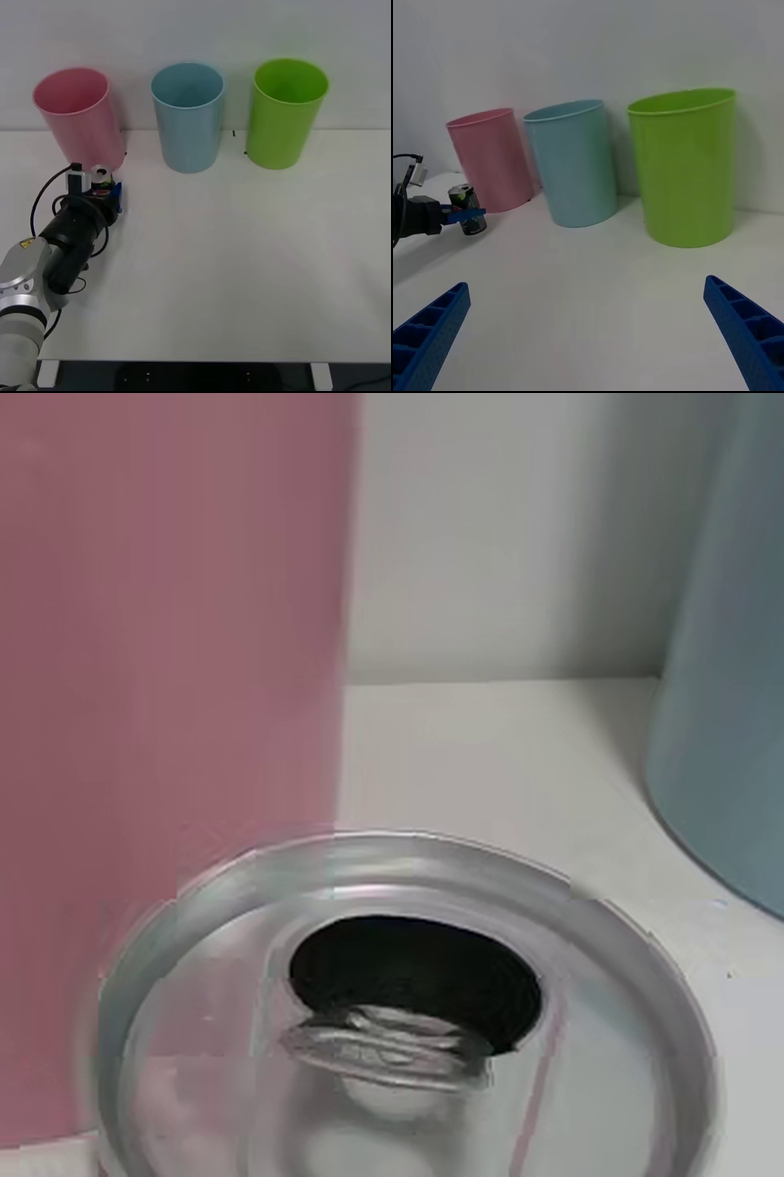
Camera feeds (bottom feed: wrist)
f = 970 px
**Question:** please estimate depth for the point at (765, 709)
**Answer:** The depth is 23.7 cm.

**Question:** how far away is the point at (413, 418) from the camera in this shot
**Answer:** Its depth is about 29.6 cm.

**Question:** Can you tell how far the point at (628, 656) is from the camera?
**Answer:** Close to 35.6 cm.

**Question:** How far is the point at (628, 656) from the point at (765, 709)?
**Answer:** They're about 12.2 cm apart.

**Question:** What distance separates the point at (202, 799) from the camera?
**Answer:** Roughly 16.0 cm.

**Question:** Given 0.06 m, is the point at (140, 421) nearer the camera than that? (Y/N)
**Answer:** N

